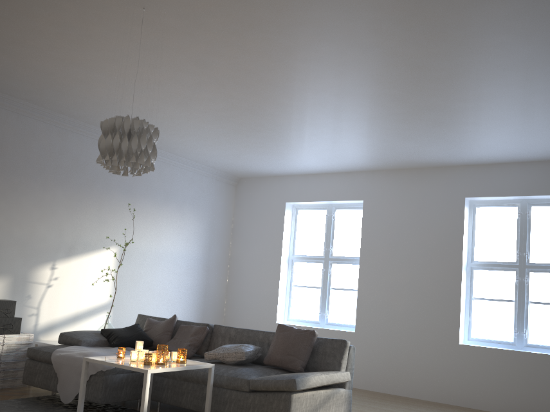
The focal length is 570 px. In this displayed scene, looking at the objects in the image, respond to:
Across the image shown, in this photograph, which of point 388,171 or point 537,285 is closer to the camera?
point 537,285

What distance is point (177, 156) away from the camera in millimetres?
7519

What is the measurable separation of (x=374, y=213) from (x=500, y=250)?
1.57m

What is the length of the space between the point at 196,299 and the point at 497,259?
396cm

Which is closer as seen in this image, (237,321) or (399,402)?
(399,402)

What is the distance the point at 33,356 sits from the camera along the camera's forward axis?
505 centimetres

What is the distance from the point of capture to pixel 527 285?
644cm

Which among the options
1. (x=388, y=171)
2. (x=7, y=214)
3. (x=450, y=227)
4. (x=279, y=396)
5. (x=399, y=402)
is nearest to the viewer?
(x=279, y=396)

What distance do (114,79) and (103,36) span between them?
857 mm

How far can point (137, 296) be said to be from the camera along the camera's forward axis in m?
7.01

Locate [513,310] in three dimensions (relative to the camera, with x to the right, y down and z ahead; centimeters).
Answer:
(272, 120, 650)

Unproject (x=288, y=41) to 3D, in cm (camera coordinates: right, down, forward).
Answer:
(9, -112, 391)

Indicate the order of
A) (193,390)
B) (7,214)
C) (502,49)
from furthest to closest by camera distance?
(7,214)
(193,390)
(502,49)

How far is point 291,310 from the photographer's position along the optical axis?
8.09 m

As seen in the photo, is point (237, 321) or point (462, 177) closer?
point (462, 177)

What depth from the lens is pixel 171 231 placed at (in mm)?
7529

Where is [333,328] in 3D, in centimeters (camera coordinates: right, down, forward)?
(79, 165, 763)

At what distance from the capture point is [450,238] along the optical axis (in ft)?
22.2

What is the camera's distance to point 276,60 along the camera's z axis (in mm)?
4234

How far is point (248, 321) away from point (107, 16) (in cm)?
531

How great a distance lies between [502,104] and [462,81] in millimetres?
613

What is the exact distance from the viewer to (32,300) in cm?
581

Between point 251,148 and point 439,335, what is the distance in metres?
3.13
